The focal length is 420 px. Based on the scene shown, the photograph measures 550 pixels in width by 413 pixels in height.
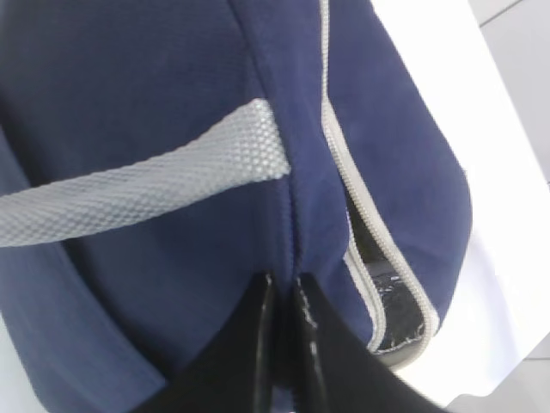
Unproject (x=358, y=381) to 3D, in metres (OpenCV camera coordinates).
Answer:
(0.014, 0.032, 0.073)

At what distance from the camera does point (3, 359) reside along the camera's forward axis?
20.9 centimetres

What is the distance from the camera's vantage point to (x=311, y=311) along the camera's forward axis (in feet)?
0.32

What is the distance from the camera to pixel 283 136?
0.10 m

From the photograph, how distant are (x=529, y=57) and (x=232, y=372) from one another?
819mm

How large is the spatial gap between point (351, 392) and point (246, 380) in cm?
1.8

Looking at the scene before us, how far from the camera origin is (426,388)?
37.9cm

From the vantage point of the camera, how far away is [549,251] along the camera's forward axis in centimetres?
60.1

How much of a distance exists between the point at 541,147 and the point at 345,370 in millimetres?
859

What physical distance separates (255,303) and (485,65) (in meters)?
0.68

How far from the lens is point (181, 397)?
69mm

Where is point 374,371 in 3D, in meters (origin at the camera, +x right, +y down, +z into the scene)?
(0.018, 0.032, 0.076)

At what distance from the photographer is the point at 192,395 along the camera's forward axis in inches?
2.74

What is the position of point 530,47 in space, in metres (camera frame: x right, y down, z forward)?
(0.428, -0.242, 0.714)

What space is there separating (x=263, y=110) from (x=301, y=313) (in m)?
0.05

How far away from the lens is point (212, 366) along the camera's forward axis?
0.08 m

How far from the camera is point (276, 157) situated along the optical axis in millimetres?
95
